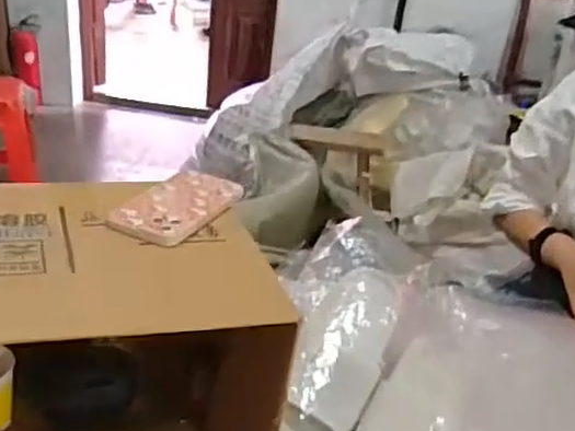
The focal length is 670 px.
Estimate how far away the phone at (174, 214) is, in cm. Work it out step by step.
Edges: (106, 223), (243, 190)
Real span across the view ≈ 14.7 cm
Span in the image = √((243 − 106)² + (223 − 190)²) = 141 px
Depth = focal length × real span / span in the image = 670 × 14.7 / 141 = 69.9 cm
